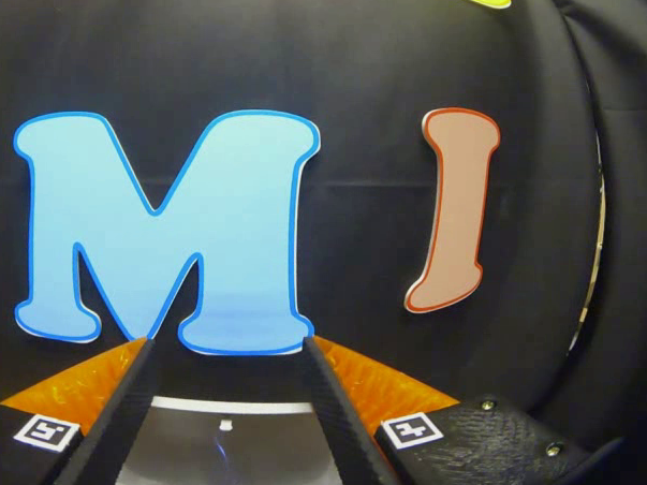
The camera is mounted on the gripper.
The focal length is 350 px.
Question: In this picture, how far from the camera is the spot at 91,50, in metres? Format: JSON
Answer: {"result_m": 0.260}

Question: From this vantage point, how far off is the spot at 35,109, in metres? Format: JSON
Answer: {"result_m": 0.251}

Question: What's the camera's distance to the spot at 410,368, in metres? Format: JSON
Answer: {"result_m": 0.447}

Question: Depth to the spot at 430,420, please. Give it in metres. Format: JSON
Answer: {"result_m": 0.082}

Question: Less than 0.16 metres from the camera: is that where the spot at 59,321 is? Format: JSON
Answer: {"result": false}

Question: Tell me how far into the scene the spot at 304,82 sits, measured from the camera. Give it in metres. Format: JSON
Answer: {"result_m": 0.333}

